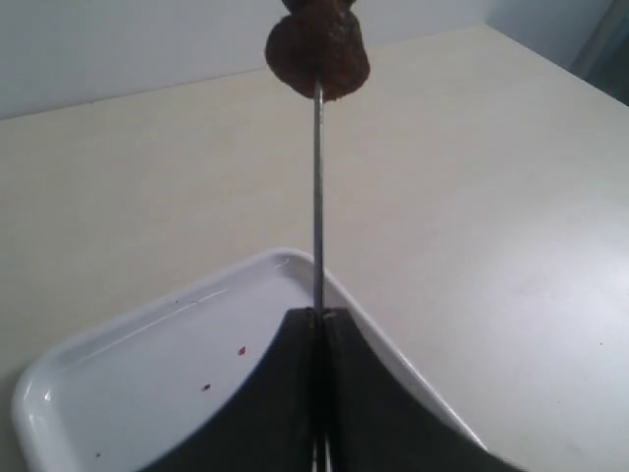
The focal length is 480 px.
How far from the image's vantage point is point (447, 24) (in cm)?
74.8

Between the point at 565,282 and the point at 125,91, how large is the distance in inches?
16.60

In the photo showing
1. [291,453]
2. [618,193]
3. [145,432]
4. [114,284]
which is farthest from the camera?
[618,193]

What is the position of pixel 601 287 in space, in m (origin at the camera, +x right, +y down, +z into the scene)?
(0.241, 0.061, 0.407)

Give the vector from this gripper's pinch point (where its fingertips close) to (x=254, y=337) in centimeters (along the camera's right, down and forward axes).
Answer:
(-3.8, 4.4, 17.9)

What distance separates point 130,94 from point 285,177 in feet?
0.565

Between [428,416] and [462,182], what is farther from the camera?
[462,182]

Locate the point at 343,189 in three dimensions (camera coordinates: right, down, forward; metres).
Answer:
(0.028, -0.022, 0.427)

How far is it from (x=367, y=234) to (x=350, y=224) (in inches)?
0.63

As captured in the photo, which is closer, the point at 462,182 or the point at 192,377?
the point at 192,377

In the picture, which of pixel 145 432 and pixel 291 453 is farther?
pixel 145 432

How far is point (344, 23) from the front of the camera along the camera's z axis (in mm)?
116

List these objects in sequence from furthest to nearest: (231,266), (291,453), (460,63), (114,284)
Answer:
1. (460,63)
2. (231,266)
3. (114,284)
4. (291,453)

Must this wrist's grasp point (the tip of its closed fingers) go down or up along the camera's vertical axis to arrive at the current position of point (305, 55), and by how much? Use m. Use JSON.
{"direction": "up", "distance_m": 0.070}

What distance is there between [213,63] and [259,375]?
1.513ft

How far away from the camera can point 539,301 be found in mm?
379

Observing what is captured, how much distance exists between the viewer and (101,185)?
367 mm

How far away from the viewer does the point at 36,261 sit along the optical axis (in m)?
0.308

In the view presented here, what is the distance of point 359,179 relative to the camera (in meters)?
0.443

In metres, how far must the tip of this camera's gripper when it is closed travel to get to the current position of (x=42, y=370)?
0.199

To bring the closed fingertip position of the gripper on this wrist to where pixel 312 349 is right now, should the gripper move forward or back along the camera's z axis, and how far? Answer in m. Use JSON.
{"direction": "back", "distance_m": 0.024}

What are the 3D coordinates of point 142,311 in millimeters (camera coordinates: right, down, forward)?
(-101, 58, 289)

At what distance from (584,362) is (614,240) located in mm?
167

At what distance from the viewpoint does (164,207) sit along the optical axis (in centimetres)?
36.4

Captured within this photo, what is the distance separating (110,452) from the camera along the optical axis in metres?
0.238

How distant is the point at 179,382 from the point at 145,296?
63 mm

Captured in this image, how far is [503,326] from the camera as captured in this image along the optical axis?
1.157 ft
